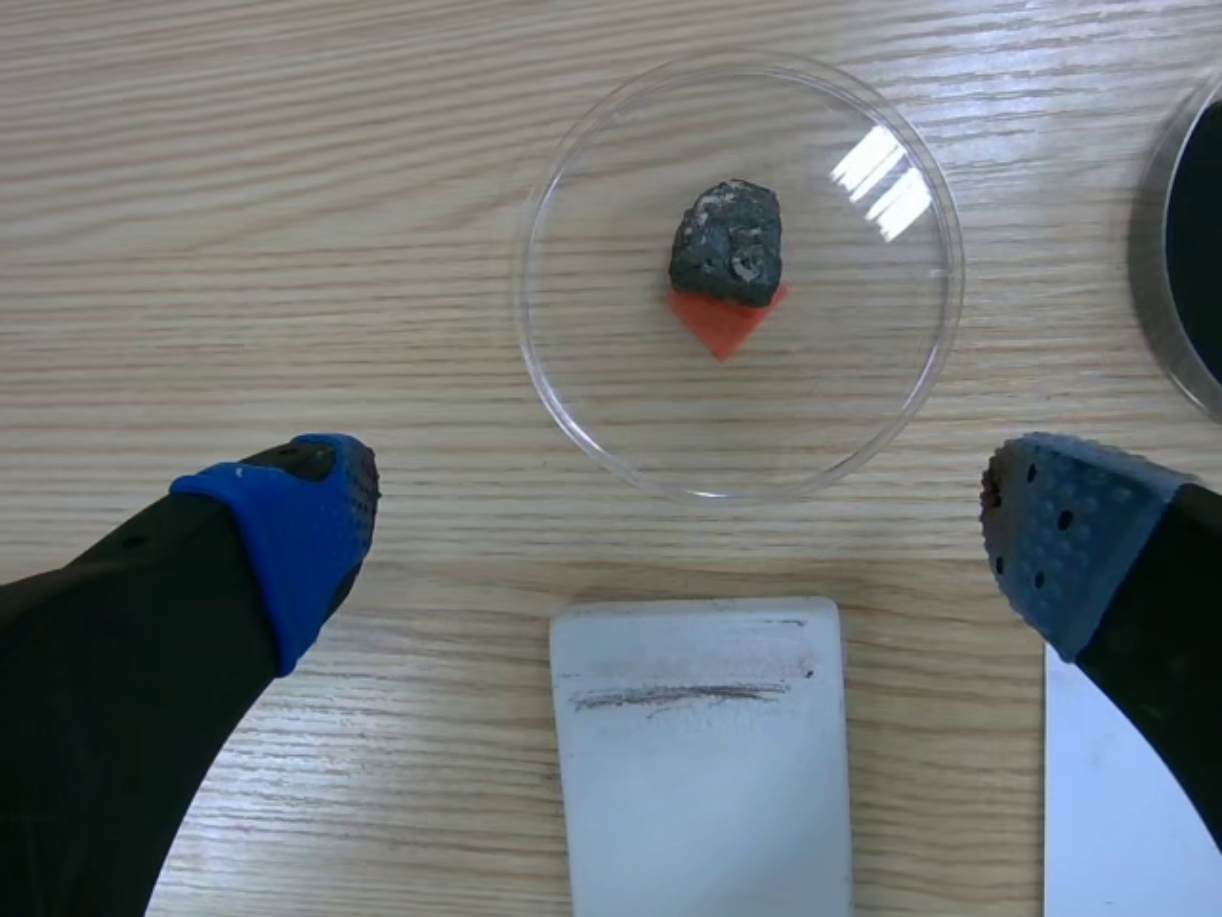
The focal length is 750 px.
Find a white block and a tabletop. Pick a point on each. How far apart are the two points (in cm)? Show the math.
White block: at (699, 763), depth ≈ 15.9 cm
Tabletop: at (289, 191), depth ≈ 17.7 cm
Offset in the image plane ≈ 16.0 cm
Depth offset = 17.7 - 15.9 = 1.8 cm
Total distance = sqrt(offset in the image plane^2 + depth offset^2) = sqrt(16.0^2 + 1.8^2) = 16.1 cm
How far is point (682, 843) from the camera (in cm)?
16.2
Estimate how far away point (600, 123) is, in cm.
16.5
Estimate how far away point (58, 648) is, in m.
0.06
